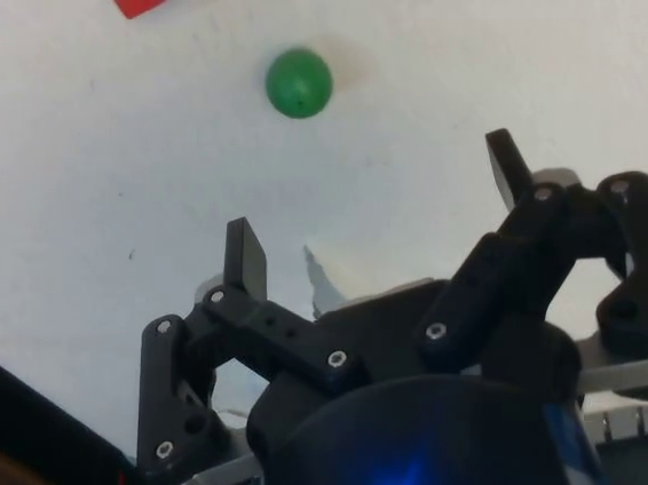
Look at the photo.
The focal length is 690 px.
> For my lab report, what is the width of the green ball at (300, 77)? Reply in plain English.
About 4.3 centimeters, judging by the image.
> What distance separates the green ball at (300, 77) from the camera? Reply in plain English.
The depth is 44.2 centimeters.
